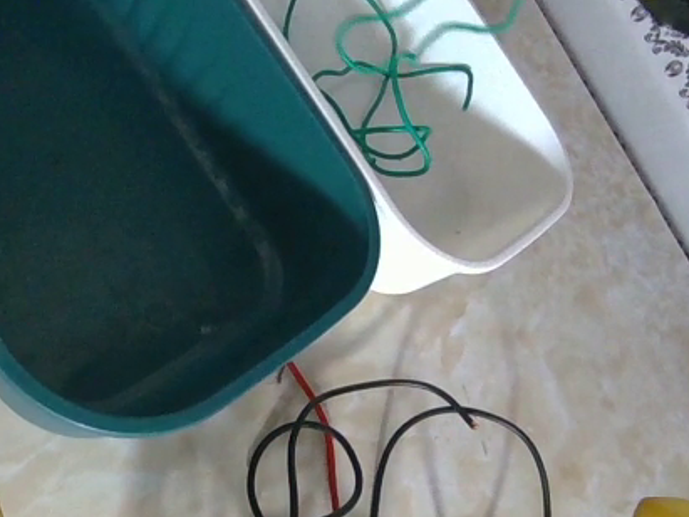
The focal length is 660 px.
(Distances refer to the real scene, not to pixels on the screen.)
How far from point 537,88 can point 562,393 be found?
260 mm

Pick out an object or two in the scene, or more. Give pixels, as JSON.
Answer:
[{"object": "red strand", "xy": [331, 467]}]

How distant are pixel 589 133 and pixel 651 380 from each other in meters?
0.212

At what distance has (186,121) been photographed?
12.45 inches

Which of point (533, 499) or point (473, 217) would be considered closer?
point (533, 499)

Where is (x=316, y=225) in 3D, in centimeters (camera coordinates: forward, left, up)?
(29.6, 1.3, 1.4)

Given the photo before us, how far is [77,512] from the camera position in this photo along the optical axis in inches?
8.87

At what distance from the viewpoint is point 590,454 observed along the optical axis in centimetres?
39.6

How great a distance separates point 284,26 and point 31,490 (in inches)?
11.16

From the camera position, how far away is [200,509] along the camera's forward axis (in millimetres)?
251

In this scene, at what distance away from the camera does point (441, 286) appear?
38.2cm

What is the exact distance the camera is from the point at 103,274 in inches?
10.40

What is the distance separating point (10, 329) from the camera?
23.5 centimetres

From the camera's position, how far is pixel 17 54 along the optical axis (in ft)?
0.928

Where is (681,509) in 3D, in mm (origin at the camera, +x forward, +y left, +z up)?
(85, -43, -32)

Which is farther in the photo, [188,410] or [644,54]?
[644,54]

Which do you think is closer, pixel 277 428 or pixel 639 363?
pixel 277 428

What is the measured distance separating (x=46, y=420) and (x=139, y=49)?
0.188 meters
